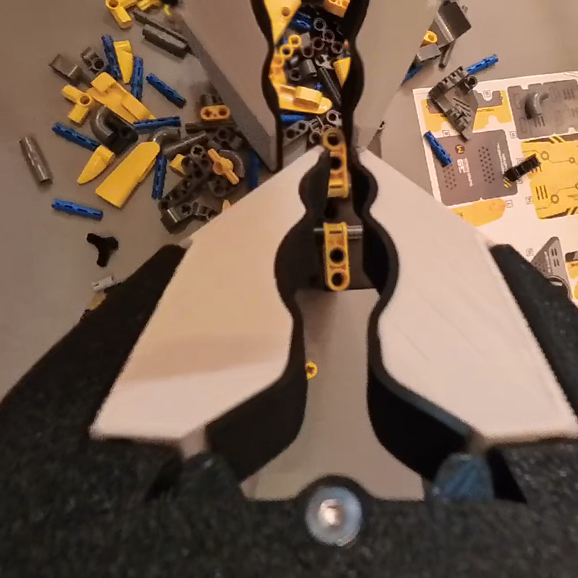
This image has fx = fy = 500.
The picture puts the spot at (169, 166) at a depth of 27 cm.
The spot at (408, 297) is at a depth of 8 cm.
The distance between the lens and the spot at (428, 329) is 8 cm.
The distance between the camera and the spot at (526, 376) comes out to 7 cm.
In this image, the depth of the spot at (336, 214) is roughly 17 cm.
Measured from the camera, the spot at (471, 504) is 6 cm away.
The distance from the camera to the spot at (36, 220) is 27 cm.
Straight-line distance, the spot at (336, 214) to the spot at (408, 297): 9 cm.
